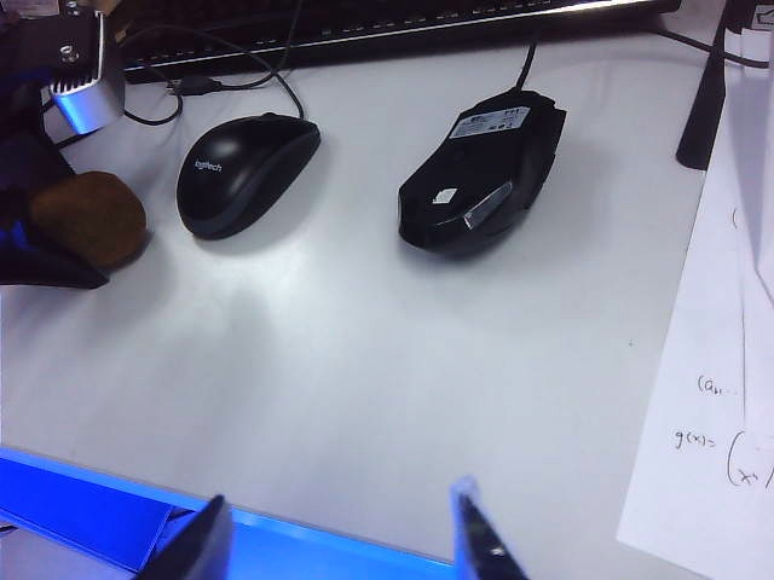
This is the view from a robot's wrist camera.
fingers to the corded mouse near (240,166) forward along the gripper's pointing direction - 24.5 centimeters
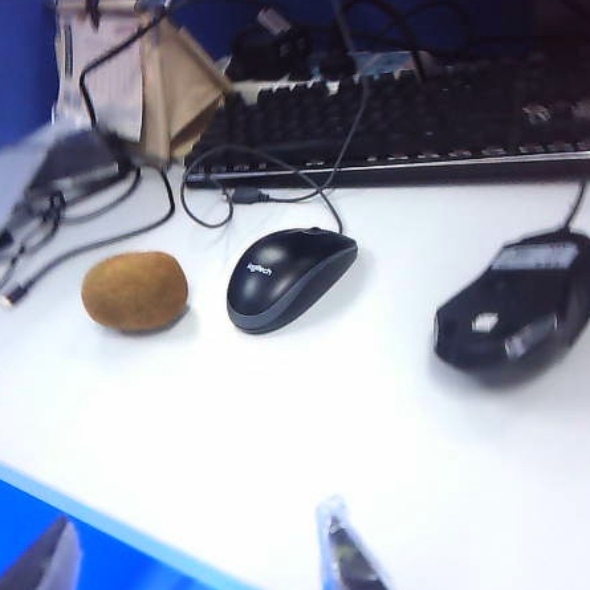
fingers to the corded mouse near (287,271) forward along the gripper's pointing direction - 27.4 centimeters
